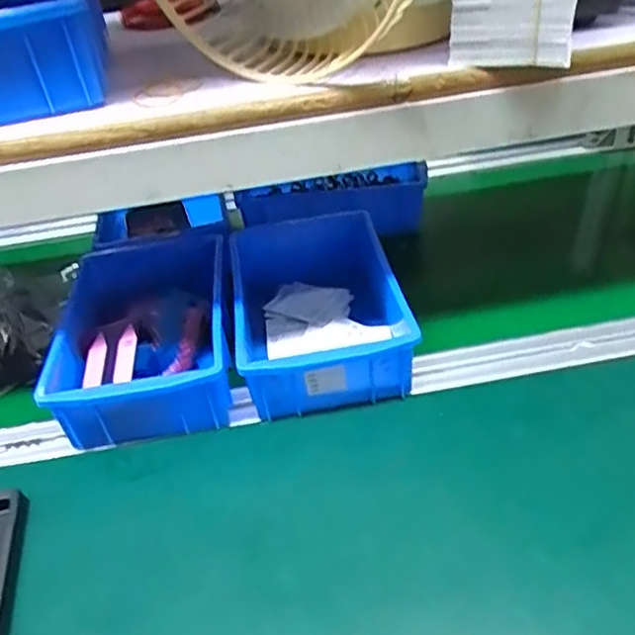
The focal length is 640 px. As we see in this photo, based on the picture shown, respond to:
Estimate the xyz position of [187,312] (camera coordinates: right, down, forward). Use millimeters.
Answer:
(-116, -5, 572)

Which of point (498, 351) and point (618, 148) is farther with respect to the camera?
point (618, 148)

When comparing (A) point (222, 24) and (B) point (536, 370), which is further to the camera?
(B) point (536, 370)

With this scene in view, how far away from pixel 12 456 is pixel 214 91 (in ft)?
1.013

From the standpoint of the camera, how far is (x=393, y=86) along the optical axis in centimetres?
38.3

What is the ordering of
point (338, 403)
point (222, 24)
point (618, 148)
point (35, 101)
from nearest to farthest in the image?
point (35, 101) → point (222, 24) → point (338, 403) → point (618, 148)

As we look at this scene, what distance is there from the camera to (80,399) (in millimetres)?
434

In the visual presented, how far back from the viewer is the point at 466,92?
1.285 ft

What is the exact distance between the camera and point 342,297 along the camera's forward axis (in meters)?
0.583

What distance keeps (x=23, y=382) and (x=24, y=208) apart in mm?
205

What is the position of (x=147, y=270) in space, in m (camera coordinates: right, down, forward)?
(-0.157, -0.044, 0.594)

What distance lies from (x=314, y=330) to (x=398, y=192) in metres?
0.174

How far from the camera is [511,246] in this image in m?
0.816

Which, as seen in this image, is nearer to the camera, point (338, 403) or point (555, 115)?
point (555, 115)

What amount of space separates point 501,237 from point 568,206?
9.3 centimetres

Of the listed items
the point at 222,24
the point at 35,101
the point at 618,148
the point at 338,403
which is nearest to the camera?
the point at 35,101

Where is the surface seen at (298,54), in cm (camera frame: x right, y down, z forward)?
(-1.3, -17.0, 41.5)

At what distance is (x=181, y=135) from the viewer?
38.1 cm

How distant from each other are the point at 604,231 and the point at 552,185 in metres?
0.112

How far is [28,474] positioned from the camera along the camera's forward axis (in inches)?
18.28

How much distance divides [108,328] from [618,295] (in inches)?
17.56

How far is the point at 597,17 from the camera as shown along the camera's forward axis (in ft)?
1.379

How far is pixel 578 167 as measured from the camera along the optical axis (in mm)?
777
